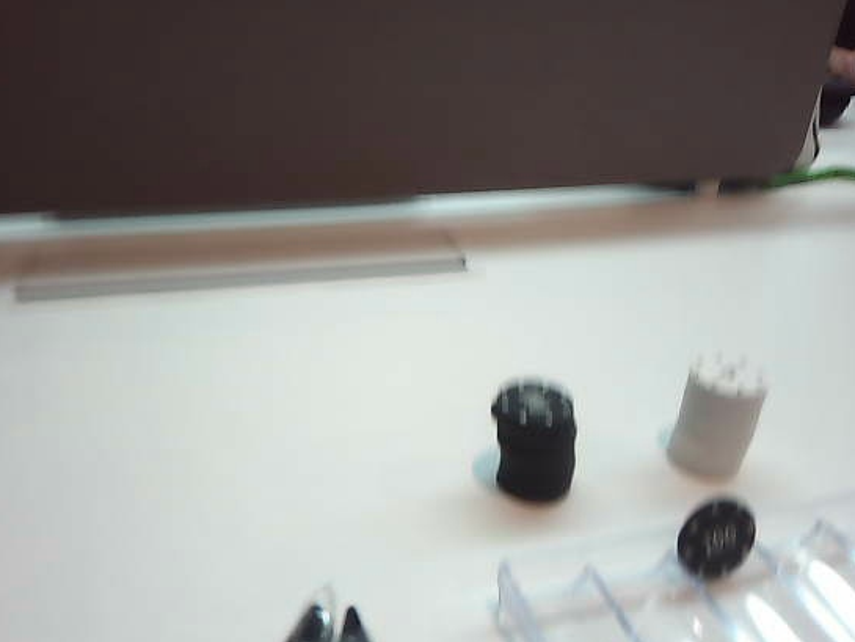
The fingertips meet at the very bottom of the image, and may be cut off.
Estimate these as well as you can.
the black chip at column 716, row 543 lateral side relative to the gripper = right
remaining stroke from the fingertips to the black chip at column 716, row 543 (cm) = 17.0
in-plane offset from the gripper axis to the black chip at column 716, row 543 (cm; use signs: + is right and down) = 14.6, 14.7
